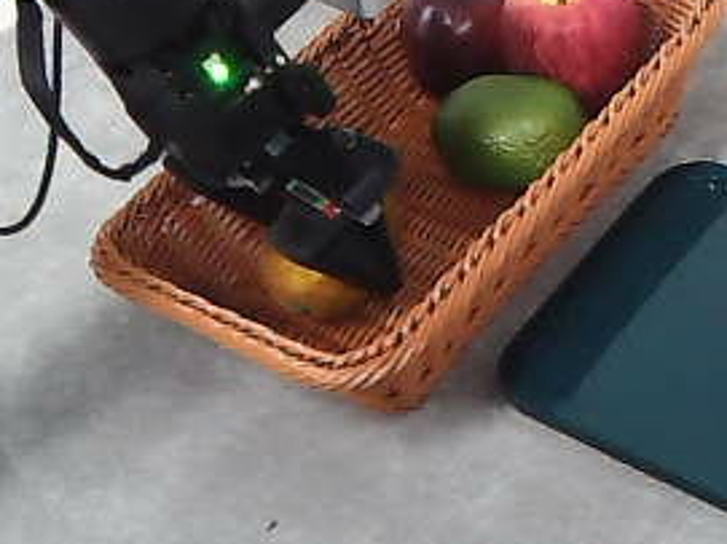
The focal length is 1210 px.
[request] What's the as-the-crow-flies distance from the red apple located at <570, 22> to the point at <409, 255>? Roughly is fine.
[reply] approx. 0.13 meters
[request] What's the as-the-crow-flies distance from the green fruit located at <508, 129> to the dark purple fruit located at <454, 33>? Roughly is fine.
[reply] approx. 0.08 meters
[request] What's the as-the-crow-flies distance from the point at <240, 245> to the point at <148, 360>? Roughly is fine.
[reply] approx. 0.07 meters
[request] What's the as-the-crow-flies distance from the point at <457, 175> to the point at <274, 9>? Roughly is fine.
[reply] approx. 0.14 meters
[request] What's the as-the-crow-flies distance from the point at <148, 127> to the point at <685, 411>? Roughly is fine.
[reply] approx. 0.24 meters
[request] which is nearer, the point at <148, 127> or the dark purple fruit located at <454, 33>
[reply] the point at <148, 127>
